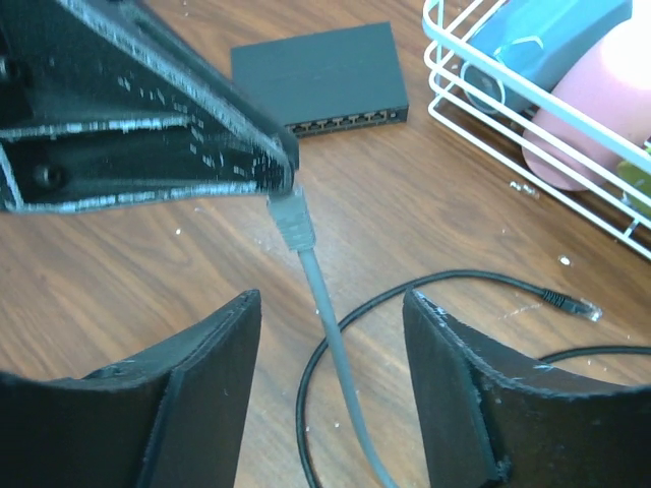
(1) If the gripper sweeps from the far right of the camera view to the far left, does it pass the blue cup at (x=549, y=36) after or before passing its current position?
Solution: Before
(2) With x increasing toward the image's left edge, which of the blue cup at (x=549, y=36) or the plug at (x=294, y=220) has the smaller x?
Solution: The blue cup
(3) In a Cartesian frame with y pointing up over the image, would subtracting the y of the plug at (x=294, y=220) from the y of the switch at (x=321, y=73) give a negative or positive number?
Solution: Positive
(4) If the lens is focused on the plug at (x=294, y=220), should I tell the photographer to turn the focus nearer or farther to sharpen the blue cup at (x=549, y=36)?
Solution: Farther
